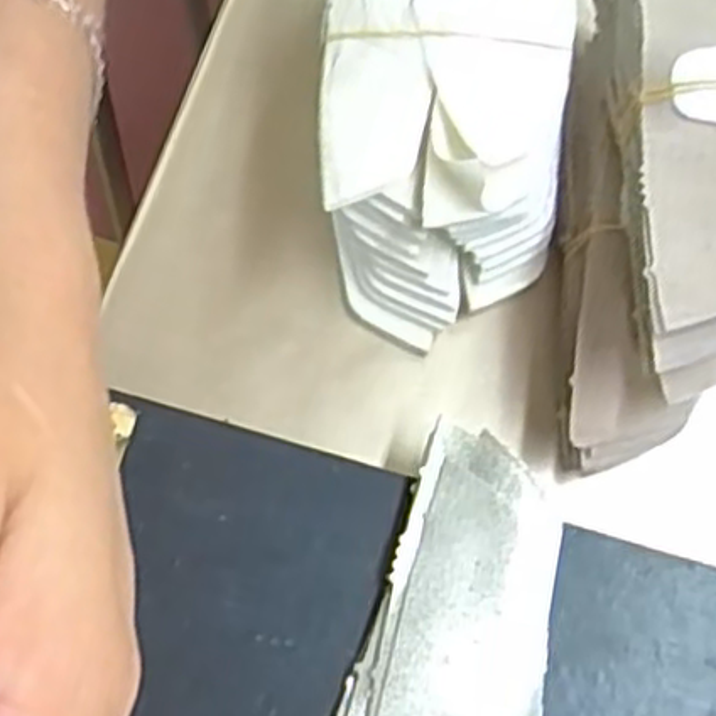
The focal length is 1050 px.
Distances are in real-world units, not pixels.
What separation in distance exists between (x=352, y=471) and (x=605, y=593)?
0.096 meters

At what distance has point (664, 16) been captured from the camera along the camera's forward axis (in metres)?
0.398

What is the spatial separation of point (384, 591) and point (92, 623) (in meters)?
0.245

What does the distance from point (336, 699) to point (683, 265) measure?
183 mm

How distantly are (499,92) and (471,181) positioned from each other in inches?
2.29

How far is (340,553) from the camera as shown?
37.2 centimetres

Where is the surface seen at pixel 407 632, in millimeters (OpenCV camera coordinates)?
(16, 92, 355)

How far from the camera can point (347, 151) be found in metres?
0.380

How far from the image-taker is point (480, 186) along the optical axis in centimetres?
37.0

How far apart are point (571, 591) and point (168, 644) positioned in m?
0.141

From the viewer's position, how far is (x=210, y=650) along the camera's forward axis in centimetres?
35.8

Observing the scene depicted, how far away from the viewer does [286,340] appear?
16.70 inches

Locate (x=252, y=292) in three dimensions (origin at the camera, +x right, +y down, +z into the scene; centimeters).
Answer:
(-4.4, -2.7, 43.1)

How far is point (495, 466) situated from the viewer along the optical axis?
37.6cm

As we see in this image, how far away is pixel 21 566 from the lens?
122 millimetres

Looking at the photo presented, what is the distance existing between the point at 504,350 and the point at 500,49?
0.117 m

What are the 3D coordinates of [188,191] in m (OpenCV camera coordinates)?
(-0.075, -0.073, 0.451)

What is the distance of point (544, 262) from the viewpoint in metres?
0.437
